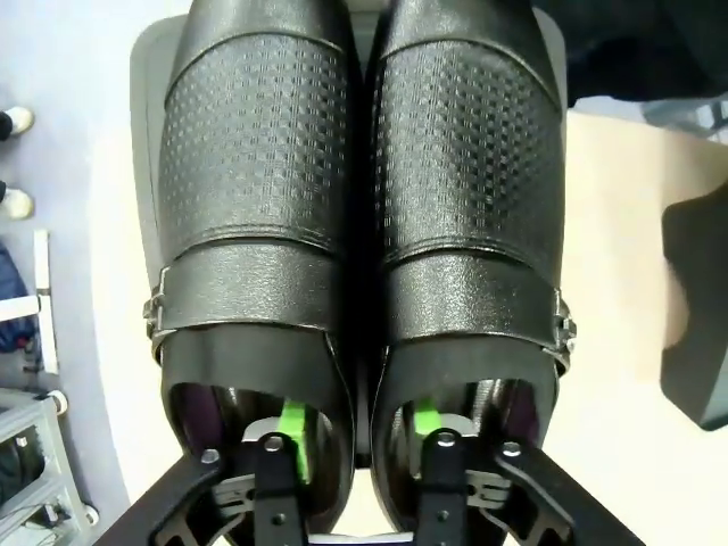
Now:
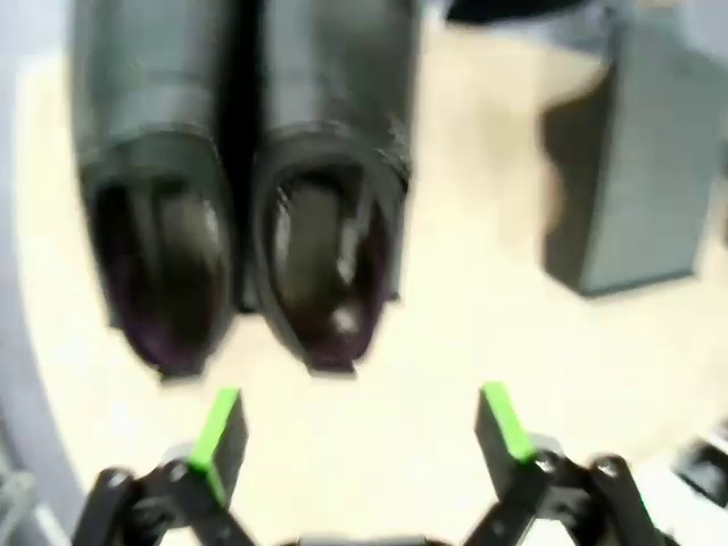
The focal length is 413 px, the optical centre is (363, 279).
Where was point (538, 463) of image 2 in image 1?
on the gripper
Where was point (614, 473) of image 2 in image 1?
on the gripper
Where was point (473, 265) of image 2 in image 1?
[588, 389]
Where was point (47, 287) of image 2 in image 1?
[119, 388]
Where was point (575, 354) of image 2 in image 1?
[678, 468]
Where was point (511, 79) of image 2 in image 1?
[634, 173]
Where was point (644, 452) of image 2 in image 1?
out of view
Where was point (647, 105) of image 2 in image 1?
out of view
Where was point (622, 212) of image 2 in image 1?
out of view
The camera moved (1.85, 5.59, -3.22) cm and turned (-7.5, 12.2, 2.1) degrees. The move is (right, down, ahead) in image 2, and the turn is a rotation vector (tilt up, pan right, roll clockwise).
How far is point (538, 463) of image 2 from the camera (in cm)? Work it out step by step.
Same point in image 1: it moves with the camera, so can't triangulate
Depth: about 10.2 cm
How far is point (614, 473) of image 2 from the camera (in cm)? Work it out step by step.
Same point in image 1: it moves with the camera, so can't triangulate
Depth: about 9.1 cm
